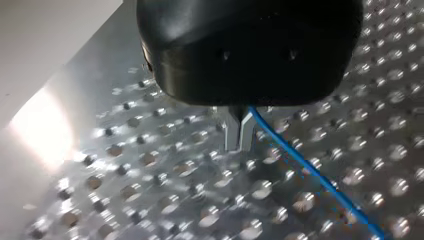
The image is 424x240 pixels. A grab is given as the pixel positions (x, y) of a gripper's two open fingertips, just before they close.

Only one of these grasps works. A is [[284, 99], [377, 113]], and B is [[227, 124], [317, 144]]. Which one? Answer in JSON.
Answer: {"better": "B", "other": "misses"}

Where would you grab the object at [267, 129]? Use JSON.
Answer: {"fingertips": [[238, 119], [306, 153]]}

